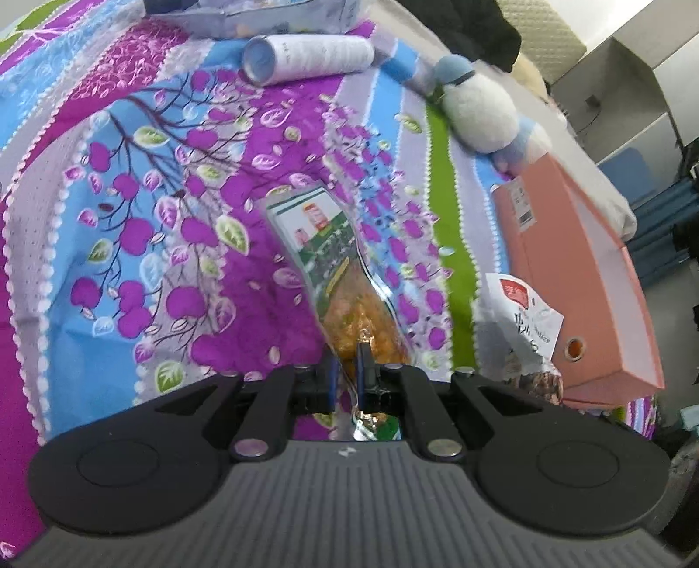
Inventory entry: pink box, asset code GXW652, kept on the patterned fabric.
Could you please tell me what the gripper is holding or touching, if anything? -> The gripper is at a clear-fronted plastic packet with orange-brown contents.
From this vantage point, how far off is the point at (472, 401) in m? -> 0.078 meters
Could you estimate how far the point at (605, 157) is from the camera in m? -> 1.503 meters
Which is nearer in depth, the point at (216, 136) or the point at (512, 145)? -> The point at (216, 136)
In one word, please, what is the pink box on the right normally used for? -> Storage
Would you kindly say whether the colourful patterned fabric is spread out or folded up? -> The patterned fabric is spread out.
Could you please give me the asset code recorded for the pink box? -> GXW652
